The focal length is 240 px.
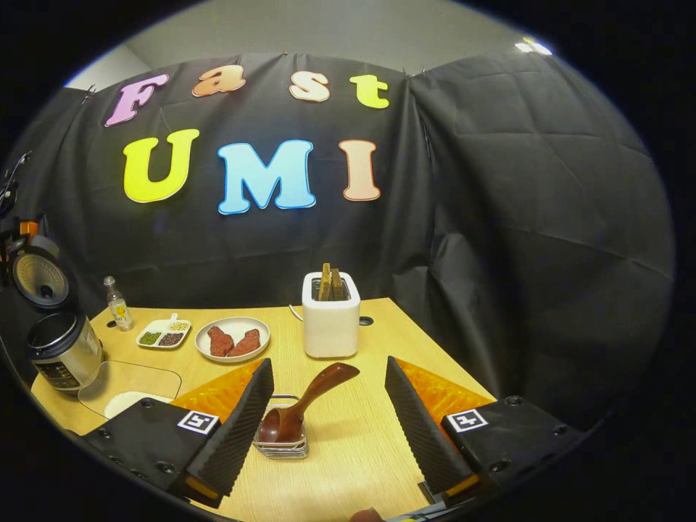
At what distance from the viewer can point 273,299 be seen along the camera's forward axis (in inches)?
34.82

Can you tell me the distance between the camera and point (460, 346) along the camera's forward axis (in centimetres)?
78.0

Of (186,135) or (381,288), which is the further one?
(381,288)

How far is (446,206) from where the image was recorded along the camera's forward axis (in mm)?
894

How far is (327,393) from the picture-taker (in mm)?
367

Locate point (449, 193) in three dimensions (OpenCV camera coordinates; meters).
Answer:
(0.429, -0.321, 0.866)

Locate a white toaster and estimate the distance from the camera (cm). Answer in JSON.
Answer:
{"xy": [330, 323], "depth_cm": 45.0}

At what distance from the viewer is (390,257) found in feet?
3.40

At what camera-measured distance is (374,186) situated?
3.097ft

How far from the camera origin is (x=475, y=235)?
773mm

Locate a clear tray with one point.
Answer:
(127, 380)

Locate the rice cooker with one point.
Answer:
[62,351]

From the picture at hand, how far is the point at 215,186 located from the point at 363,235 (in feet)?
2.10

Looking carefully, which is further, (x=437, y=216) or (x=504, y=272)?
(x=437, y=216)

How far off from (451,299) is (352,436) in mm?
712

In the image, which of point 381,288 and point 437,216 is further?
point 381,288

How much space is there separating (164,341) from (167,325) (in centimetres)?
10.7

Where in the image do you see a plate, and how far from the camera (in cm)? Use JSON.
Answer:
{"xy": [232, 339], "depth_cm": 50.3}

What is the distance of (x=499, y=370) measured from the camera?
2.057ft

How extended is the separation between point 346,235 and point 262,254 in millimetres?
349

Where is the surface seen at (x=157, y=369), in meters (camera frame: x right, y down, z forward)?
(-0.438, 0.289, 0.340)

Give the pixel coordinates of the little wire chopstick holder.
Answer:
[283, 449]

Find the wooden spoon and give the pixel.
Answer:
(305, 402)
